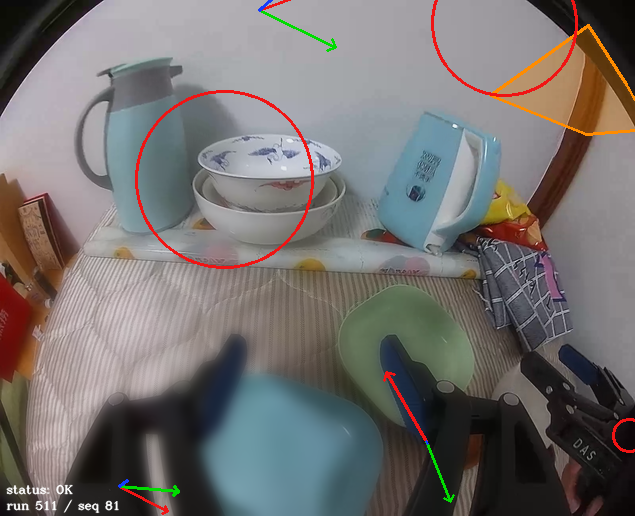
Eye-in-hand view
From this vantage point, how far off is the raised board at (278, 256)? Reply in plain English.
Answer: The camera is 279 millimeters from the raised board at (278, 256).
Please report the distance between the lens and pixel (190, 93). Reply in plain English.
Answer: 262 millimeters or so.
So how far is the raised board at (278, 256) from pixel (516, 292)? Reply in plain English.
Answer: approx 331 millimeters
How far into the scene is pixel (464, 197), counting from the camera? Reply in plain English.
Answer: The camera is 250 millimeters from pixel (464, 197).
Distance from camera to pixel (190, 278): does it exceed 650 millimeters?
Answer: No
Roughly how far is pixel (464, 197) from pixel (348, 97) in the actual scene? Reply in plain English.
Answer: 230 millimeters or so.
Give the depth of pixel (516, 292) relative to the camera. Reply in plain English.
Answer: 257 millimeters, roughly.
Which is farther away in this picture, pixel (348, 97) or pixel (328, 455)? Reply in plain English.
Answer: Looks like pixel (348, 97).
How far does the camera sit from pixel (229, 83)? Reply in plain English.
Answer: It's roughly 265 millimeters from the lens.
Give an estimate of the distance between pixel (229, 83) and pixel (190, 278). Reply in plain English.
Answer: Approximately 291 millimeters.
